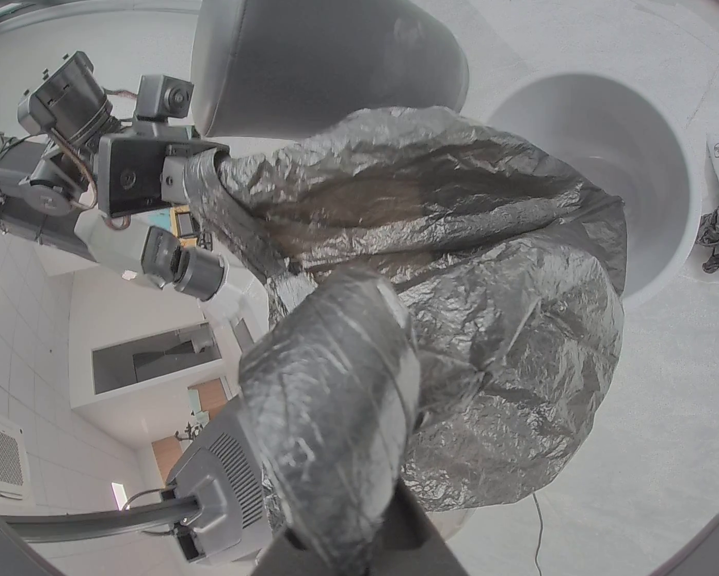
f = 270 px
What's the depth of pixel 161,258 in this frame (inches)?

14.3 in

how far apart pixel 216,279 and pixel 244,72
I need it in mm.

319 mm

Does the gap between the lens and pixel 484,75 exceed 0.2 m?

Yes

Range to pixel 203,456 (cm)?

26.0 cm

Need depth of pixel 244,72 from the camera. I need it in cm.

25.0 cm

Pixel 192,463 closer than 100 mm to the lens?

No

